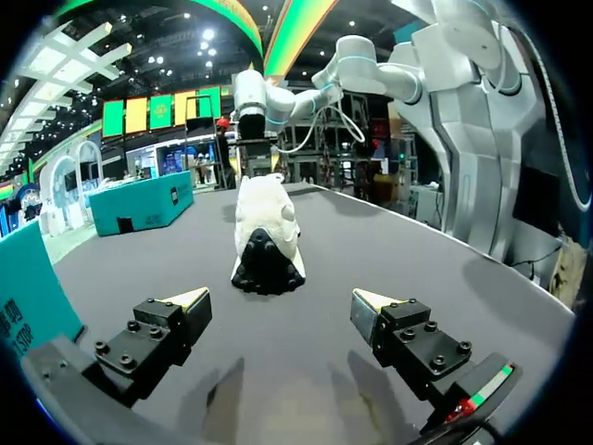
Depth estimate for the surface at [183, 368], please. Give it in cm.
11 cm

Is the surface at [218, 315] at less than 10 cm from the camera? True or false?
false

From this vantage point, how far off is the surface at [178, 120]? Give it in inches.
163 in

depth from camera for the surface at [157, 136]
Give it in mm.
4081 mm

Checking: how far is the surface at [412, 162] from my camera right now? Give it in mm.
1864 mm

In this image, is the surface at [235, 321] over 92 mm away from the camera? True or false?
true

